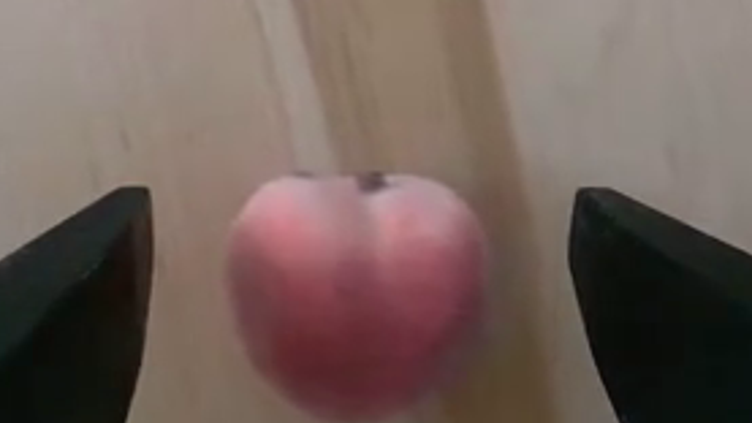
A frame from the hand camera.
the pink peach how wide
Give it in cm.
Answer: 3.2 cm
